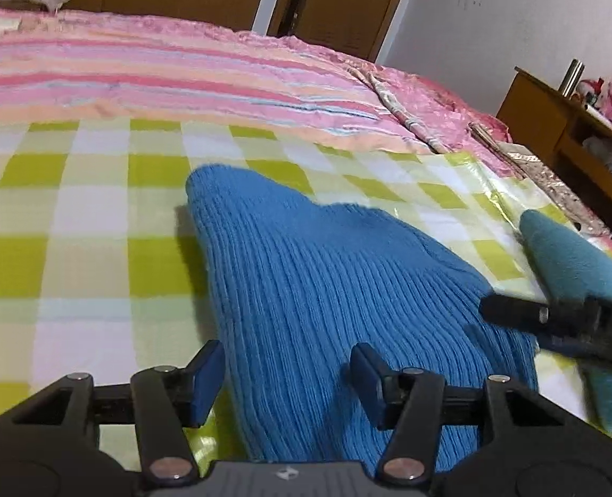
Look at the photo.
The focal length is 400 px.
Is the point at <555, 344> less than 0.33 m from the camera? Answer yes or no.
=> Yes
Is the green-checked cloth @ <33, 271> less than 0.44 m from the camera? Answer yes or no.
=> Yes
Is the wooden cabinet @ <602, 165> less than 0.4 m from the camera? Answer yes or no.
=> No
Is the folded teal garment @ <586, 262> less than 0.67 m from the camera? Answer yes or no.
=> Yes
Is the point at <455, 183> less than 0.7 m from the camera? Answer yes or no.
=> Yes
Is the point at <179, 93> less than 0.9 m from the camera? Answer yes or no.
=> Yes
